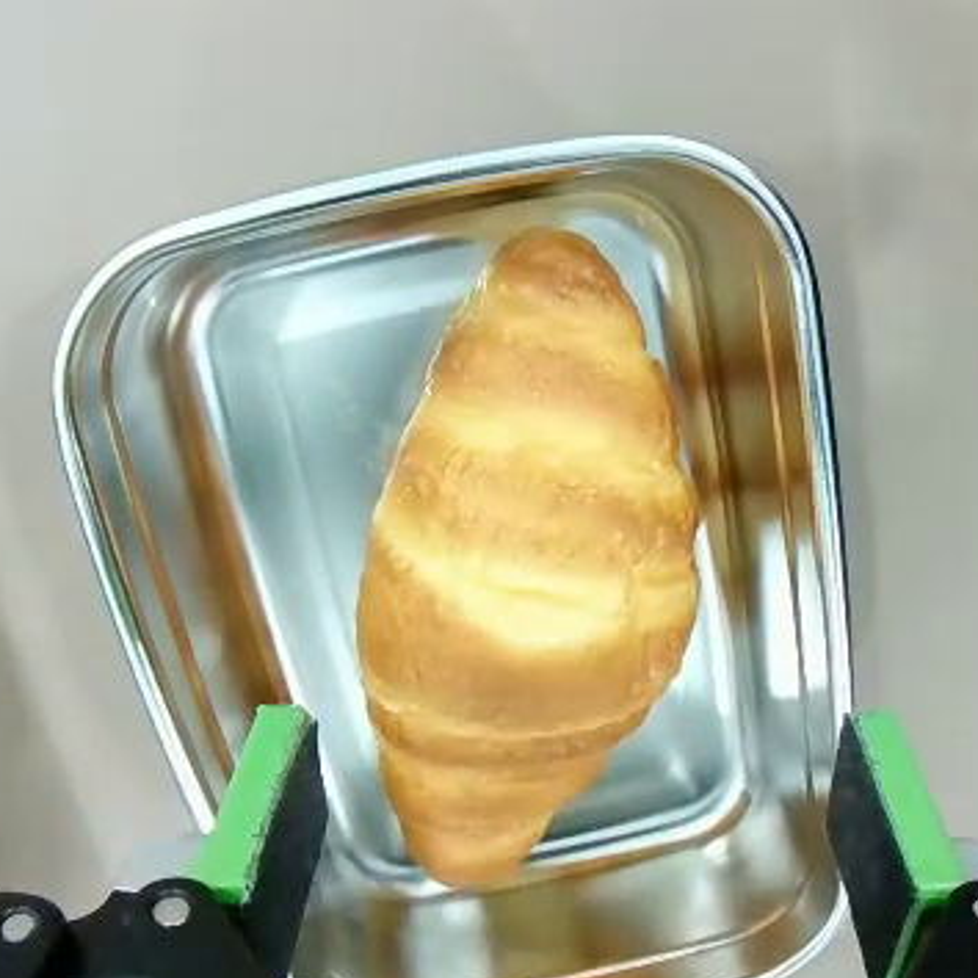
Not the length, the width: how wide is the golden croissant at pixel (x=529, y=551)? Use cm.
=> About 6.5 cm, judging by the image.
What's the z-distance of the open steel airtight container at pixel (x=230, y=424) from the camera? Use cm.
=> Maybe 20.5 cm.
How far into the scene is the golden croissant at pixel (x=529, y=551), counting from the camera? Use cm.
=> Estimated at 17.6 cm.
